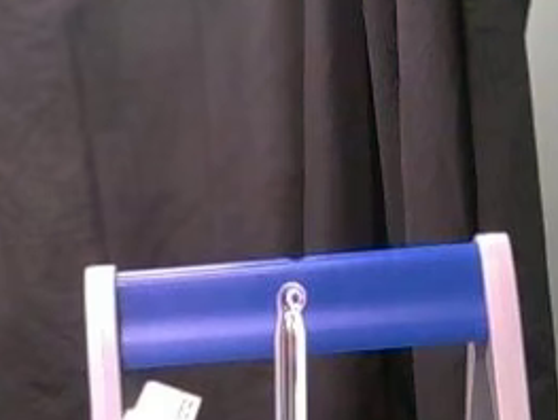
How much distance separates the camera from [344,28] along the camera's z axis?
1094 millimetres

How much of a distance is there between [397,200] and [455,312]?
450 millimetres

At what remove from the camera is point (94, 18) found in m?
1.286

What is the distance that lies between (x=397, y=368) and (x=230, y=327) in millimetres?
593

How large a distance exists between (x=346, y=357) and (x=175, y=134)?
16.98 inches

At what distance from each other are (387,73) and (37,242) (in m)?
0.642

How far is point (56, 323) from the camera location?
1334 millimetres

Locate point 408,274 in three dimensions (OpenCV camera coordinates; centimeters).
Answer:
(9.0, 4.6, 58.9)

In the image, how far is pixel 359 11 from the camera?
3.592ft

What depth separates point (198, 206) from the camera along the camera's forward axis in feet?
4.165

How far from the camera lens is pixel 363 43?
43.24 inches

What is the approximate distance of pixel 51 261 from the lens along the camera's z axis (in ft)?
4.358

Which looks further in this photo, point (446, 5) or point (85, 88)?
point (85, 88)

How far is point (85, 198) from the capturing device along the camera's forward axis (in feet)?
4.294

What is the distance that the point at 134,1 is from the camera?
4.177 feet

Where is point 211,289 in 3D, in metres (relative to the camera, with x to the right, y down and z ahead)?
(-0.048, 0.056, 0.585)

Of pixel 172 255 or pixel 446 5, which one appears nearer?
pixel 446 5

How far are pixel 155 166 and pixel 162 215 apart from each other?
0.075 meters

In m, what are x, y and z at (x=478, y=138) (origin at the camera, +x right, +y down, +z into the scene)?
(0.213, -0.075, 0.919)

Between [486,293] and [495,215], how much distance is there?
34.8 cm
